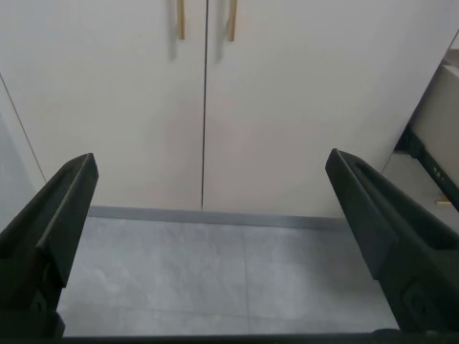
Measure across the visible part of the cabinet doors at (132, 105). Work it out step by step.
Actual span: about 38.3 cm
Opposite edges: (14, 105), (202, 105)
Span in the image = 202 - 14 = 188 px
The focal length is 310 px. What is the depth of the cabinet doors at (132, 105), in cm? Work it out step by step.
Depth = focal length * actual span / span in the image = 310 * 38.3 / 188 = 63.2 cm
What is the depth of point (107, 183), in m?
0.80
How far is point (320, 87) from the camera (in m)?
0.58
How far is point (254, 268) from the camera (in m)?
0.85
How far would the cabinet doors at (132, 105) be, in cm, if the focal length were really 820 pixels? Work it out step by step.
Depth = focal length * actual span / span in the image = 820 * 38.3 / 188 = 167.1 cm
